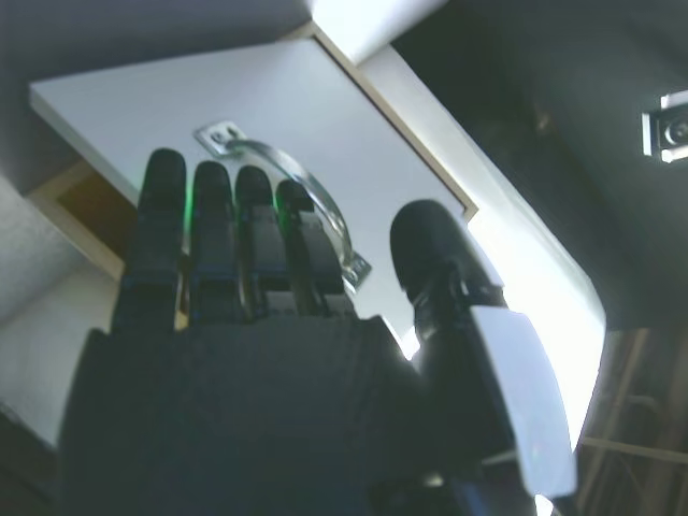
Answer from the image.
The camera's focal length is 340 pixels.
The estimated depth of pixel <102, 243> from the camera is 0.234 m.
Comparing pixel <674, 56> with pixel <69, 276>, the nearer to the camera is pixel <69, 276>.
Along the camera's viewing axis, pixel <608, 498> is 1.989 m out.
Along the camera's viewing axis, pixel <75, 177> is 0.234 m out.
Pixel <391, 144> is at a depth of 0.343 m.
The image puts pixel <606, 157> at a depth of 0.673 m.
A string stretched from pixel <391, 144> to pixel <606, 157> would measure 0.599 m.
